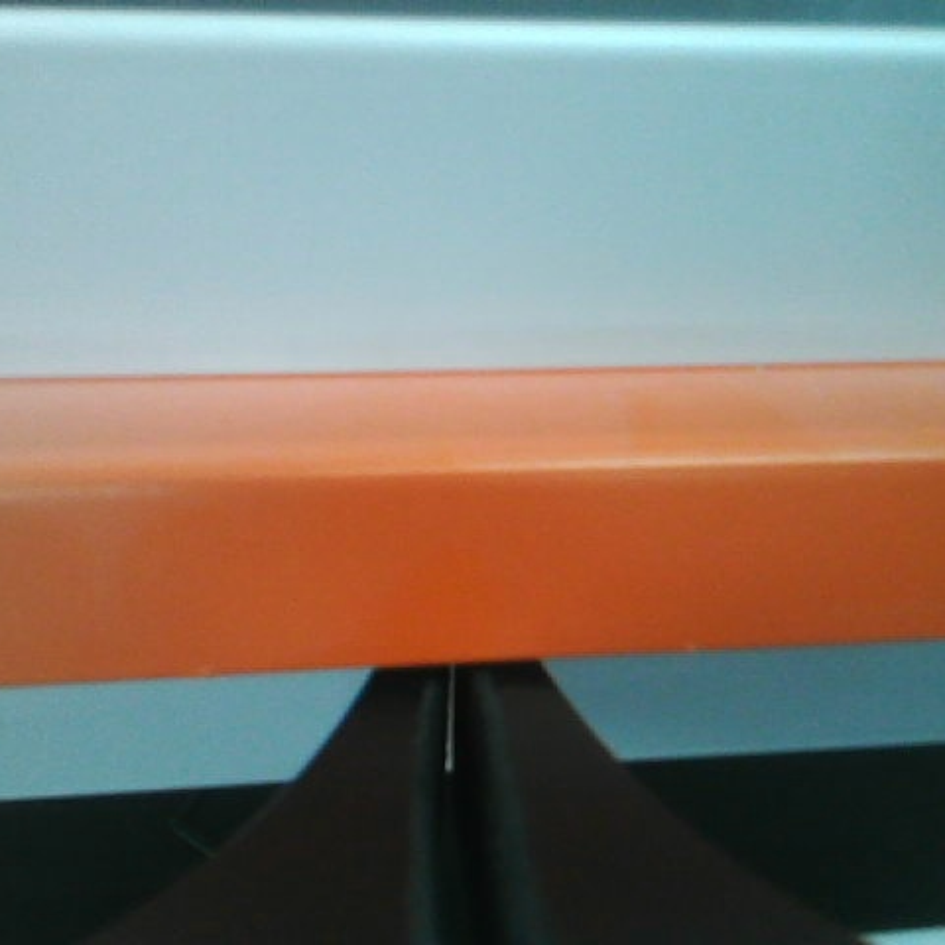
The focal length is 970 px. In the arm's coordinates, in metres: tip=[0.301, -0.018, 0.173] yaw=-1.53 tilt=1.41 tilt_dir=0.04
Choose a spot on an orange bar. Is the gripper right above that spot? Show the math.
Orange bar: pixel (154, 526)
Where the gripper would land: (450, 671)
Offset right in the picture ≈ -0.030 m
Offset up in the picture ≈ -0.014 m (measured in the arm's xy plane; from this camera angle, the point appears above the landing spot)
Picture right, in the arm's axes = (cos(yaw), sin(yaw)) = (cos(-1.53), sin(-1.53)) = (0.041, -0.999)
Picture up, in the arm's axes = (-sin(yaw), cos(yaw)) = (0.999, 0.041)
Move = offset right · picture right + offset up · picture up = -0.030 · (0.041, -0.999) + (-0.014) · (0.999, 0.041) = (-0.015, 0.029) m
Goal = tip + move = (0.301, -0.018) + (-0.015, 0.029) = (0.286, 0.011) m
Distance to move = √((-0.015)² + 0.029²) = 0.033 m
Lined up (within 0.02 m)? 0.033 ≥ 0.02, so no
